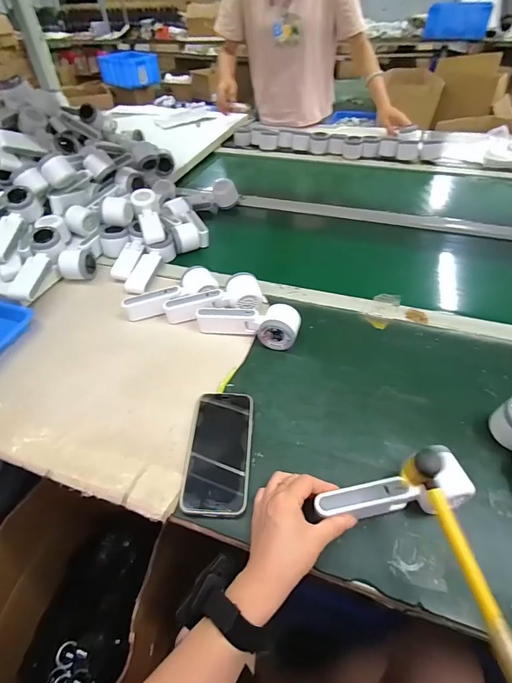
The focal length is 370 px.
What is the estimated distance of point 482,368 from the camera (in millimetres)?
558

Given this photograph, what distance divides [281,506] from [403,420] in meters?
0.23

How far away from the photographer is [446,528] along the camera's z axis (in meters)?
0.32

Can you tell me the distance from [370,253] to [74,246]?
3.276 feet

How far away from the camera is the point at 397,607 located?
36.9cm

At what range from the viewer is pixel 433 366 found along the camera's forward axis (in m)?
0.56

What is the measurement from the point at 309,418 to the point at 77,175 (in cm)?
74.0

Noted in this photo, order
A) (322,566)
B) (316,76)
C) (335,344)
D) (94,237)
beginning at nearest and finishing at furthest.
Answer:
1. (322,566)
2. (335,344)
3. (94,237)
4. (316,76)

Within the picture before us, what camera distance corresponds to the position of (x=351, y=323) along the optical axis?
63.0cm

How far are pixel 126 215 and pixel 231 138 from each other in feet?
2.38

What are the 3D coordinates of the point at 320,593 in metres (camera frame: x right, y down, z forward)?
(0.109, 0.428, 0.632)

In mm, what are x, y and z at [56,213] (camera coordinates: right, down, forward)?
(-440, -283, 795)

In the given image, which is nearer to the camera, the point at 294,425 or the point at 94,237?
the point at 294,425

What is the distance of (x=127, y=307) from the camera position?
2.067ft

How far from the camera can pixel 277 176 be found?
1519 mm

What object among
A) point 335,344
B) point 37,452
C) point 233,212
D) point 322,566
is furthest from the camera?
point 233,212

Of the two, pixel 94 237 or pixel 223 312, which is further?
pixel 94 237

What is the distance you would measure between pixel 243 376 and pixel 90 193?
2.032 feet

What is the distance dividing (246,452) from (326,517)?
127 mm

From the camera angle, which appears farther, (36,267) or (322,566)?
(36,267)

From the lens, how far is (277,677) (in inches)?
29.47

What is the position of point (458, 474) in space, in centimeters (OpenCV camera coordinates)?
(21.9, 14.4, 40.3)

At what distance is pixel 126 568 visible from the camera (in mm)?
897
